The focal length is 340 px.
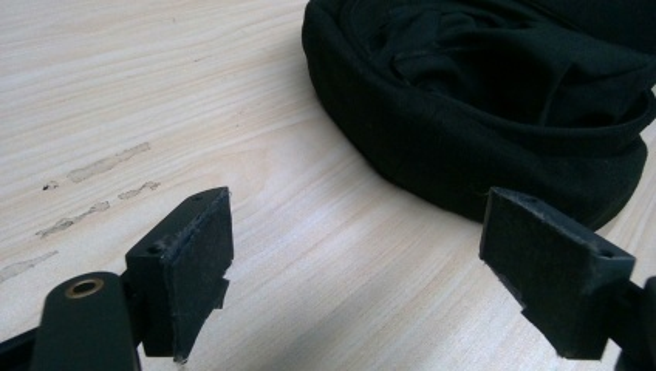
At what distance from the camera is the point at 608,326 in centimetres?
6.4

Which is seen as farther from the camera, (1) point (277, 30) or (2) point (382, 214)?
(1) point (277, 30)

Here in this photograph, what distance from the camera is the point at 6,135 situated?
0.565 ft

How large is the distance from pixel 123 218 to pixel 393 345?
134 millimetres

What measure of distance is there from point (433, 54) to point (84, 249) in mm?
210

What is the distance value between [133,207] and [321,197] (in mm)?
91

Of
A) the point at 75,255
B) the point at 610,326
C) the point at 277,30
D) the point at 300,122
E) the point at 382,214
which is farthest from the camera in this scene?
the point at 277,30

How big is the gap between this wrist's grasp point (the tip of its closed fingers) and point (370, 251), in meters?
0.058

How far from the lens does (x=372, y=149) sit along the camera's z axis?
18.6 cm

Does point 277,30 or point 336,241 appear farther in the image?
point 277,30

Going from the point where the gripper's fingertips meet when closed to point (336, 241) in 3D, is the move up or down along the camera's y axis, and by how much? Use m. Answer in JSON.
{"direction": "down", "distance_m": 0.020}

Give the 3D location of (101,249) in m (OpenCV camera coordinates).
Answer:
(-0.099, 0.028, 0.145)

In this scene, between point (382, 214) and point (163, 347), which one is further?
point (382, 214)

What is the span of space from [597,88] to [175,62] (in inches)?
9.97

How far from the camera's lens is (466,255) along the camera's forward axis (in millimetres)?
171

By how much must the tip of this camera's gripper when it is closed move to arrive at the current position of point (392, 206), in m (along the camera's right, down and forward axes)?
(0.025, 0.004, 0.069)

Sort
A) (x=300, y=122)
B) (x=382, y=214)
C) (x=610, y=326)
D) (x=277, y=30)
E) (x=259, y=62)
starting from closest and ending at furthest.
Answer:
(x=610, y=326)
(x=382, y=214)
(x=300, y=122)
(x=259, y=62)
(x=277, y=30)

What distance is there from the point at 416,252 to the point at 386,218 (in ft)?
0.076

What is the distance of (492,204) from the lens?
9.1 centimetres

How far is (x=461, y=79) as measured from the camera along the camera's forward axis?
0.200 m

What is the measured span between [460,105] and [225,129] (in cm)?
12.9

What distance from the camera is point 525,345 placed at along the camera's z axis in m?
0.148

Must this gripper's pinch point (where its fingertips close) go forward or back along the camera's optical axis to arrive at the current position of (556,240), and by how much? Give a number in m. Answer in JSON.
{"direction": "back", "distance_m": 0.044}

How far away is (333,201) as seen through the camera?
178mm

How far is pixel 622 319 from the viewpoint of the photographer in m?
0.061

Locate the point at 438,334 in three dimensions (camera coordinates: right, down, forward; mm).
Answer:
(48, 65, 145)

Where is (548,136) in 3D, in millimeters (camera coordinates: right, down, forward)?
(103, -23, 157)
